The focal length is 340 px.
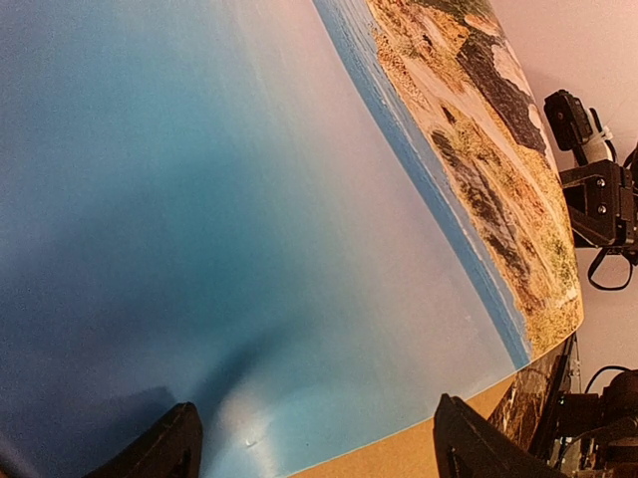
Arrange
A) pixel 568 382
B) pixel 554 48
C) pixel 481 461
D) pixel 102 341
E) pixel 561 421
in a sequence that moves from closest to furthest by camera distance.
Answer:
1. pixel 481 461
2. pixel 102 341
3. pixel 561 421
4. pixel 554 48
5. pixel 568 382

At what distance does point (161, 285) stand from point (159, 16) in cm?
11.3

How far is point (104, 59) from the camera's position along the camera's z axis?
3.95 inches

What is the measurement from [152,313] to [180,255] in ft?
0.071

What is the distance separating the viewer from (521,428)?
27.5cm

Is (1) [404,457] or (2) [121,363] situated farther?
(1) [404,457]

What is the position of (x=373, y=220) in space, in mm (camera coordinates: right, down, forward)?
(32, -10, 172)

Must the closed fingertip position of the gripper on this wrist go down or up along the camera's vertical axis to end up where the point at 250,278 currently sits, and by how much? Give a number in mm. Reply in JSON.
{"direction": "up", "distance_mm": 40}

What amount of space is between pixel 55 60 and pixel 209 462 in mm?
154

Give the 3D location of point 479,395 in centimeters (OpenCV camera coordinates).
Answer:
(12.8, 11.7, 21.8)

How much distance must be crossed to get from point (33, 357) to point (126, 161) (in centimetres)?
7.0

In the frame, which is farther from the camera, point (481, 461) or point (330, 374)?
point (330, 374)

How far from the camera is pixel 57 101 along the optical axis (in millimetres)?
89

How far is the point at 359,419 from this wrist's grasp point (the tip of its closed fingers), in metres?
0.063

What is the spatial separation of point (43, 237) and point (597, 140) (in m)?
0.377

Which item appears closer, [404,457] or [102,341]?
[102,341]

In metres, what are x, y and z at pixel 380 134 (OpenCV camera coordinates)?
(0.040, -0.061, 0.189)

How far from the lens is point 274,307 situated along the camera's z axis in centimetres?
12.9

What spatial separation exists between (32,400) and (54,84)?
105 millimetres

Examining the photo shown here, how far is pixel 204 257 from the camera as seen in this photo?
0.115 meters

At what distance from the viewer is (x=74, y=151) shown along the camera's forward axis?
92 mm

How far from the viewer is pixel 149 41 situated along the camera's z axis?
112mm

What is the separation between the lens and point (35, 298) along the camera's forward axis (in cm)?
7.9

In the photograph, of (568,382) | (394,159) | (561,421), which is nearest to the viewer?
(394,159)

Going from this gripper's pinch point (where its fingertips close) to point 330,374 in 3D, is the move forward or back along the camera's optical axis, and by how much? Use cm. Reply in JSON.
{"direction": "forward", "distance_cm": 4.6}

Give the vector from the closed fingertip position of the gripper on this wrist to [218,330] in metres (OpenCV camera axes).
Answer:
(-0.034, -0.023, 0.020)

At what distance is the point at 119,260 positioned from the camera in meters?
0.097
